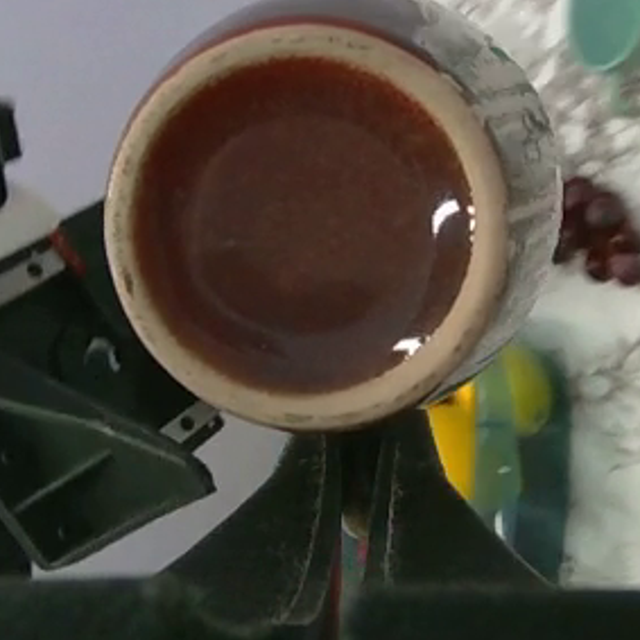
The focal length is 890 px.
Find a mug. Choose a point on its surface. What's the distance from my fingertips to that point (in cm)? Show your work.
Where the fingertips would meet: pixel (372, 423), depth ≈ 14.9 cm
Mug: pixel (335, 193), depth ≈ 10.6 cm
Ahead = object depth − fingertip depth = 10.6 − 14.9 = -4.3 cm
Right of the fingertips ≈ -0.3 cm
Down from the fingertips ≈ -3.3 cm
Total distance = √(ahead² + right² + down²) = √((-4.3)² + (-0.3)² + (-3.3)²) = 5.4 cm
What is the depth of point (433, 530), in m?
0.089
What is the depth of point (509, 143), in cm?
10.2
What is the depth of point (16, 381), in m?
0.270
